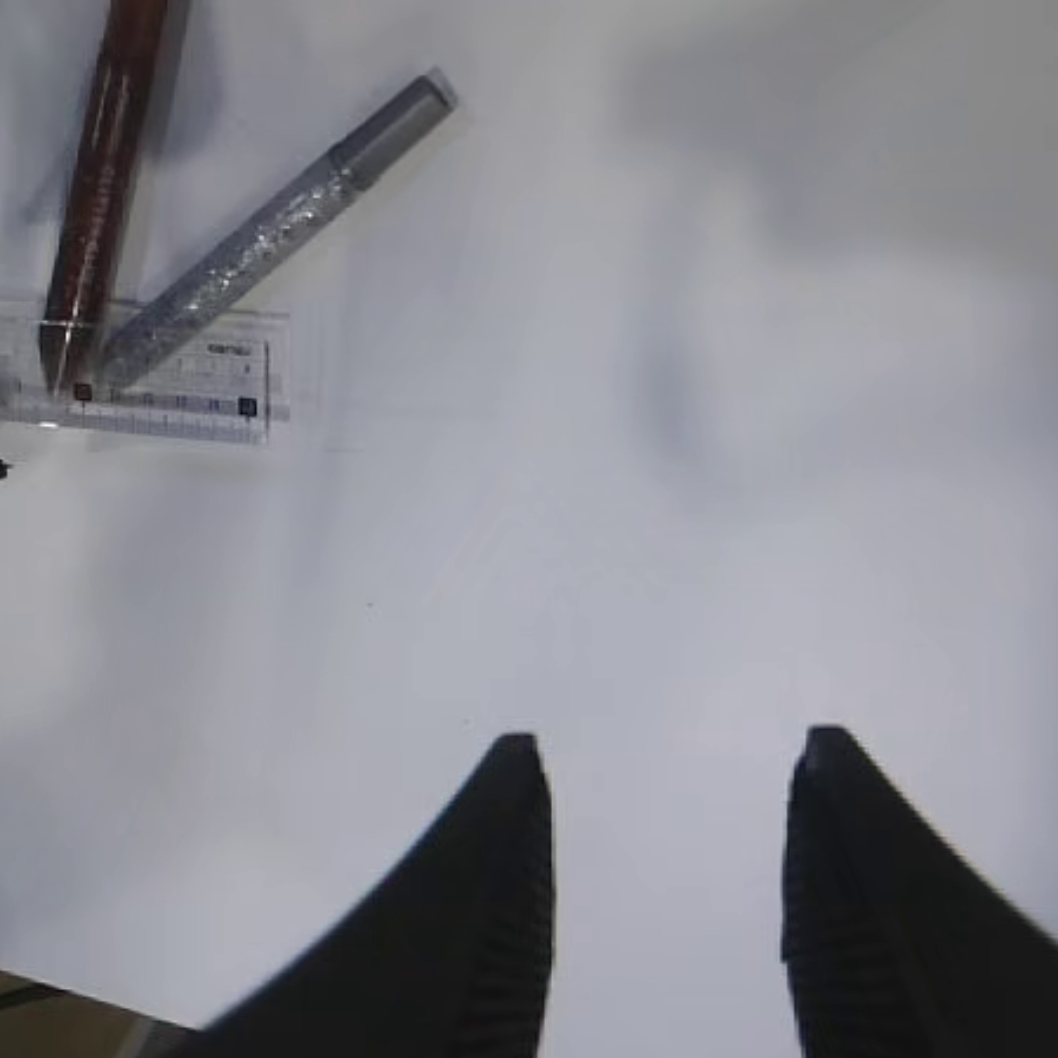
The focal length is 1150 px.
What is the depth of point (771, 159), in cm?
30.1
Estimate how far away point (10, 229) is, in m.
0.344
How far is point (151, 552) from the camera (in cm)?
35.0
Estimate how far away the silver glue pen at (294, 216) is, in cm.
33.1
